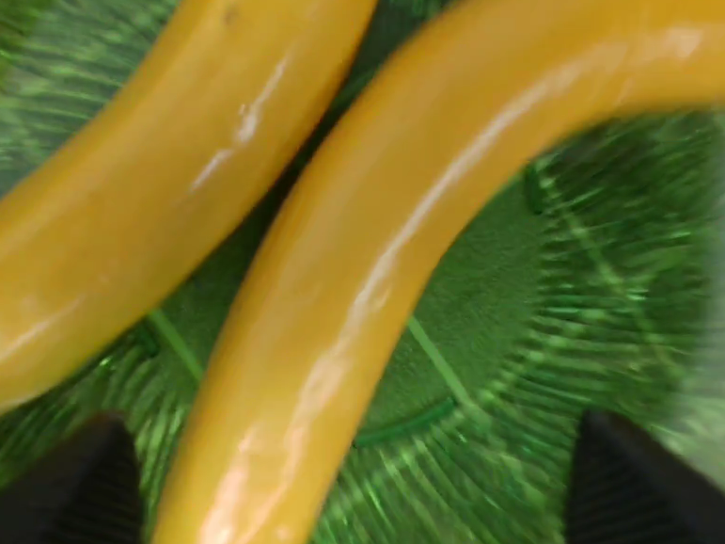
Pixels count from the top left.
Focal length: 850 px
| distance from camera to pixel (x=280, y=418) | 158 millimeters. |
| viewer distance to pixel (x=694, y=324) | 207 millimeters. |
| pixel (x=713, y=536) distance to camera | 85 millimeters. |
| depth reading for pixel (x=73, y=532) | 91 millimeters. |
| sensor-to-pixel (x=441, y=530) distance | 200 millimeters. |
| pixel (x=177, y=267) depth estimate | 164 millimeters. |
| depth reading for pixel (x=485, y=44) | 163 millimeters. |
